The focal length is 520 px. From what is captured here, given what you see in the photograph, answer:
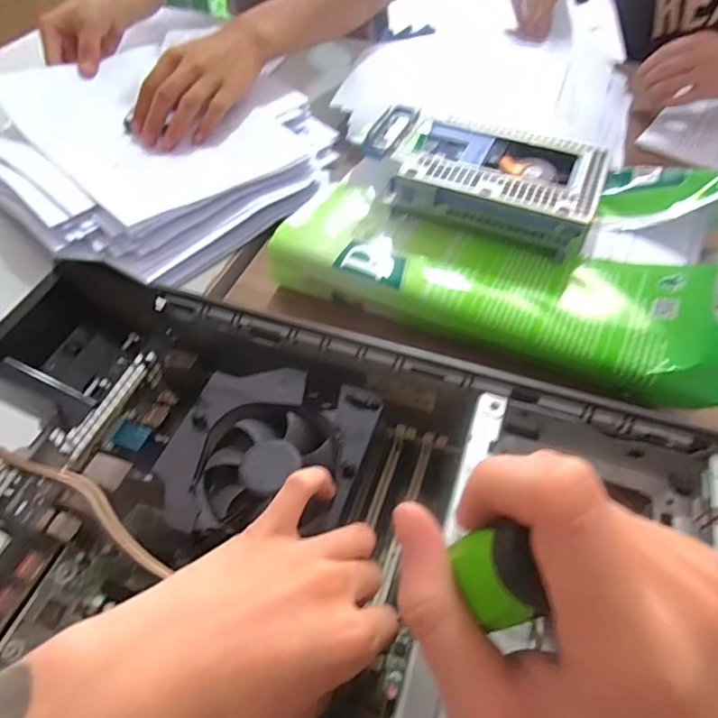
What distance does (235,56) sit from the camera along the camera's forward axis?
0.561 meters

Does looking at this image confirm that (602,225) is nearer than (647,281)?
No

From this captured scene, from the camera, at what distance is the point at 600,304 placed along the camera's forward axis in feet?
1.284

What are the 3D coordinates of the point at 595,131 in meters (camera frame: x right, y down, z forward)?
(0.276, -0.265, 0.608)

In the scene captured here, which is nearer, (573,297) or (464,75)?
(573,297)

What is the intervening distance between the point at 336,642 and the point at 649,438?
200 millimetres

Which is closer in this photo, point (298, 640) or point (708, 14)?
point (298, 640)

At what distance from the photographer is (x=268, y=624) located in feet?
0.657

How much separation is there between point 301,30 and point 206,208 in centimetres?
27.4

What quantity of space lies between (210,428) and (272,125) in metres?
0.414

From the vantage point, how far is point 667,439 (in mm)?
284

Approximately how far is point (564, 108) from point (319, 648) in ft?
2.070

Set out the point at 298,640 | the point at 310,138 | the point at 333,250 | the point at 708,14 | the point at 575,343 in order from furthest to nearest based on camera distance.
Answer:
1. the point at 708,14
2. the point at 310,138
3. the point at 333,250
4. the point at 575,343
5. the point at 298,640

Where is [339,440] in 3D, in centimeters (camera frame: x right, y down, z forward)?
(-1.1, 4.8, 30.9)

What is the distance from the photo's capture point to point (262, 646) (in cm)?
19.5

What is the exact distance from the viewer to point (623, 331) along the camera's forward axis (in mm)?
376

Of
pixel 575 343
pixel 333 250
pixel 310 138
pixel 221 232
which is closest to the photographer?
pixel 575 343

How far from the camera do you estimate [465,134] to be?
0.471 metres

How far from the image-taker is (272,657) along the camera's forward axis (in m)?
0.194

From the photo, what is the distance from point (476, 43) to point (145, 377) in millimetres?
662

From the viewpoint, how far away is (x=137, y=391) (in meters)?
0.369

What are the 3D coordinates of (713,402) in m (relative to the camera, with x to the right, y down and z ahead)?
(0.233, 0.029, 0.342)

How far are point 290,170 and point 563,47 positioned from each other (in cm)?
42.1
